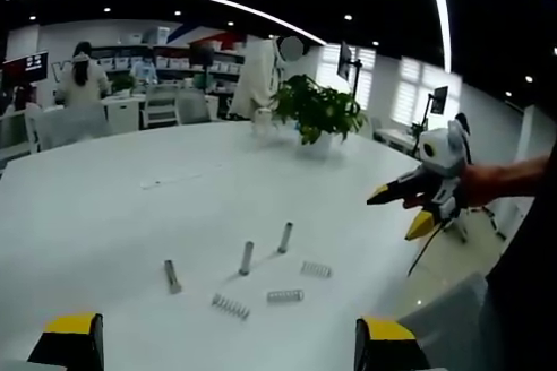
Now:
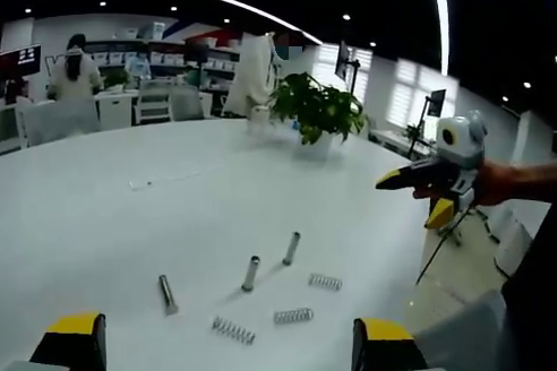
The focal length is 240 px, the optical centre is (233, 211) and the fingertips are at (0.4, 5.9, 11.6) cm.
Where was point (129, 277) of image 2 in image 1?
[137, 263]
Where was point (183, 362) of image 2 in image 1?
[185, 333]
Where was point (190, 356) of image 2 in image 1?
[191, 328]
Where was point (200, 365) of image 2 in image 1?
[200, 336]
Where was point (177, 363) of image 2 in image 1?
[179, 334]
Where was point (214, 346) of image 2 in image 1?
[213, 321]
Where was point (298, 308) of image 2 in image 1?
[290, 289]
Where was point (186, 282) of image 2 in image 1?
[189, 266]
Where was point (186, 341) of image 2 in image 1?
[187, 316]
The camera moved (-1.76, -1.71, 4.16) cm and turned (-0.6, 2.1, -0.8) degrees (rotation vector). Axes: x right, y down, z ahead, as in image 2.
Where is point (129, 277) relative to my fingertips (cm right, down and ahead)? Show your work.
Match in image 1: (137, 263)
Lens distortion: too large to triangulate
Depth by eye ≈ 30.6 cm
Right of the camera ≈ -14.6 cm
Down from the camera ≈ 9.3 cm
From the fingertips = (right, down, depth) - fingertips = (-14.6, 9.3, 30.6) - (0.4, 5.9, 11.6) = (-15.0, 3.4, 19.0) cm
Between the fingers? no
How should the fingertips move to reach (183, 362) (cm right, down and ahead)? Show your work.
Match in image 1: (185, 333)
Lens distortion: too large to triangulate
Depth by eye ≈ 21.8 cm
Right of the camera ≈ -5.4 cm
Down from the camera ≈ 16.2 cm
From the fingertips = (right, down, depth) - fingertips = (-5.4, 16.2, 21.8) - (0.4, 5.9, 11.6) = (-5.8, 10.3, 10.2) cm
Between the fingers? no
